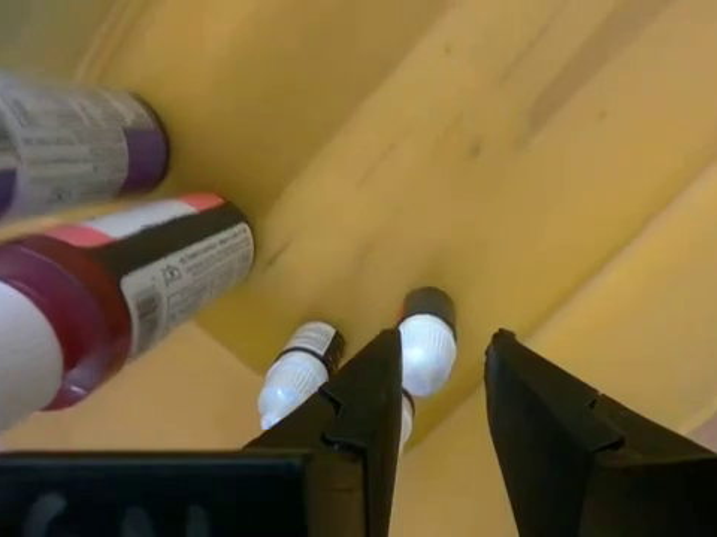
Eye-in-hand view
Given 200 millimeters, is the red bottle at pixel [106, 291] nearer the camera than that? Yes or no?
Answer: Yes
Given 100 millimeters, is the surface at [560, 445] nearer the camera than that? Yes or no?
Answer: Yes
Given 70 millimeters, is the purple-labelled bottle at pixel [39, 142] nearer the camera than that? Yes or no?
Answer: No
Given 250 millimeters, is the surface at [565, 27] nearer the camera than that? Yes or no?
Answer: Yes
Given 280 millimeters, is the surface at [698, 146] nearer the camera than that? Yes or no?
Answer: Yes
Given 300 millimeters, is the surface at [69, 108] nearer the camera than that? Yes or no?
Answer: Yes
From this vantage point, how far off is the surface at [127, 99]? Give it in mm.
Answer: Seen from the camera, the surface at [127, 99] lies at a depth of 153 millimeters.
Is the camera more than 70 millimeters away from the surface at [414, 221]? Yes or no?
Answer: Yes
